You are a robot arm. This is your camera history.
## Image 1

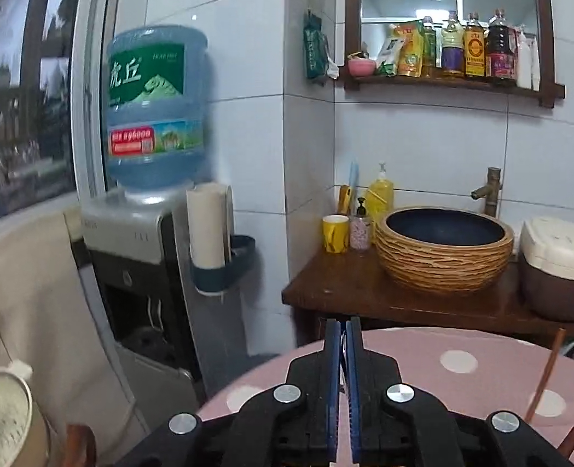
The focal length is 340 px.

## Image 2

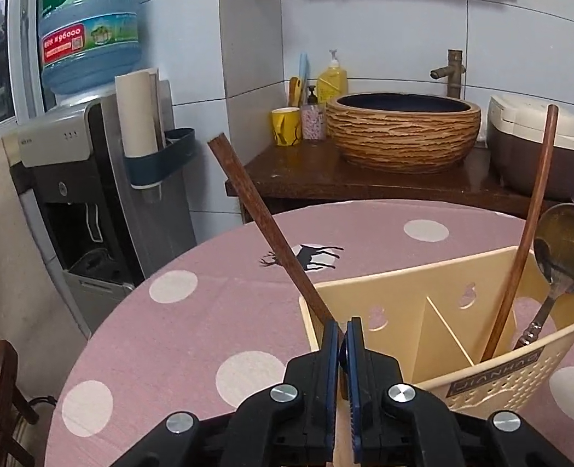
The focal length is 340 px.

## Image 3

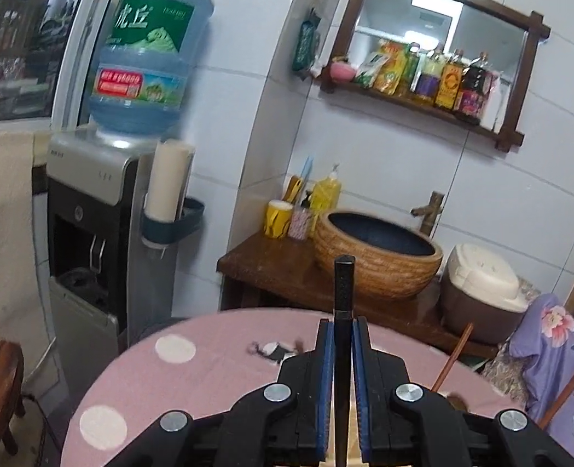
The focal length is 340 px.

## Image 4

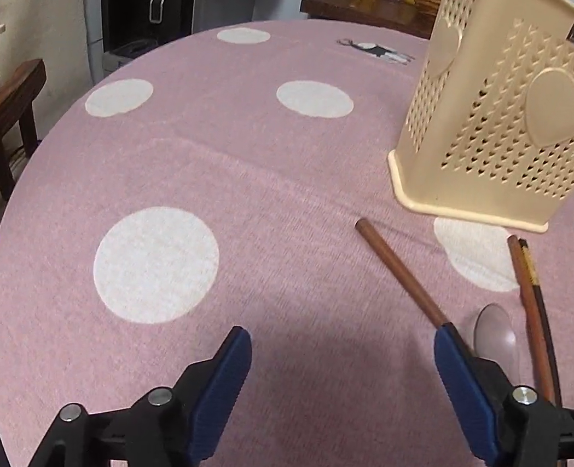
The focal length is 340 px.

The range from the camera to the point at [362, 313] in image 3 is 31in.
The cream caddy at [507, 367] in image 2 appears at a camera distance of 4in.
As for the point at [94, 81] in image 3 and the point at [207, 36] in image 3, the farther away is the point at [207, 36] in image 3.
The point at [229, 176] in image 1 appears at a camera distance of 35in.
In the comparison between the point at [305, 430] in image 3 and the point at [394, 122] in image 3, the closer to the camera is the point at [305, 430] in image 3.
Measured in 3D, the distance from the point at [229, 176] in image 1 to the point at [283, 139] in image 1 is 7in.
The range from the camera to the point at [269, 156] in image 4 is 9in.
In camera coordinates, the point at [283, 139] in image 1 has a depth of 32in.
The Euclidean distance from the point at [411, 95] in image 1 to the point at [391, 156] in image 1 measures 9in.
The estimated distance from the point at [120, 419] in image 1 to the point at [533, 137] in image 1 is 66in.
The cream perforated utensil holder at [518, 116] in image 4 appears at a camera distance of 5in.
